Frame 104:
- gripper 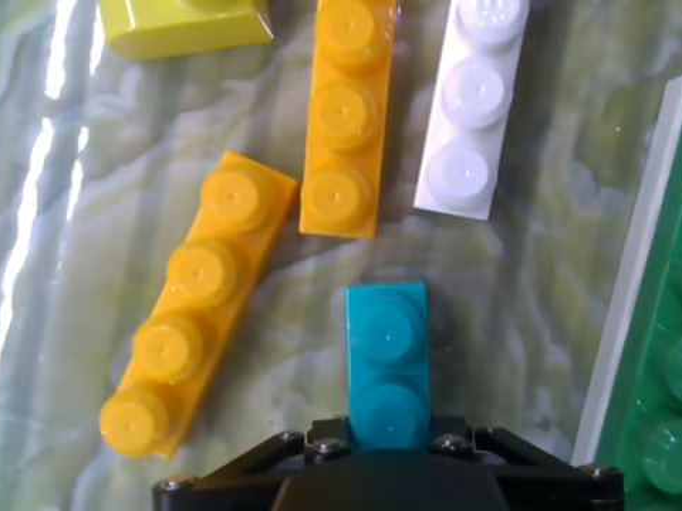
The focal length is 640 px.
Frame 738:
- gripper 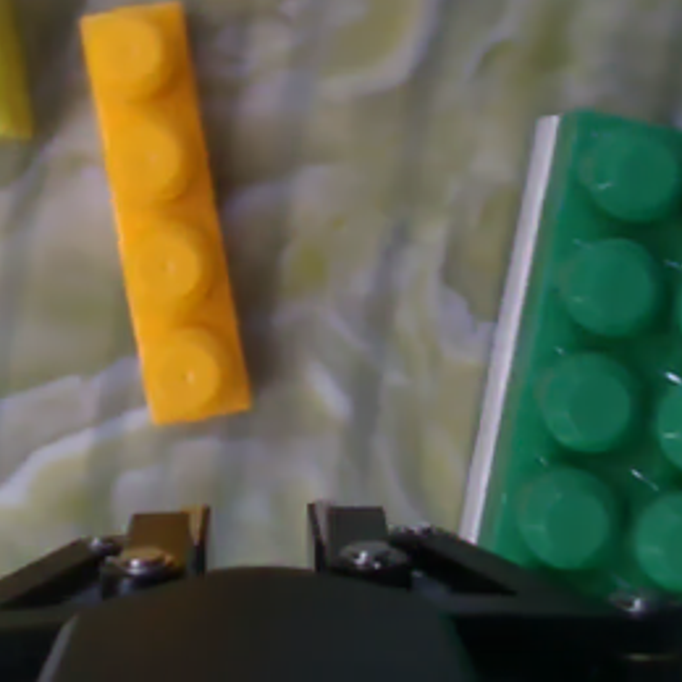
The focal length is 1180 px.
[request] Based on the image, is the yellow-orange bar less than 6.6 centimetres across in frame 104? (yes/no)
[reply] yes
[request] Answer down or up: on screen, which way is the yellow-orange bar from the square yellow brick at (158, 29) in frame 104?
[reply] down
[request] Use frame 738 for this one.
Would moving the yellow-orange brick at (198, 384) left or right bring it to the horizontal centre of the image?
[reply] right
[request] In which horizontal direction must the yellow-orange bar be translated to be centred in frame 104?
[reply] right
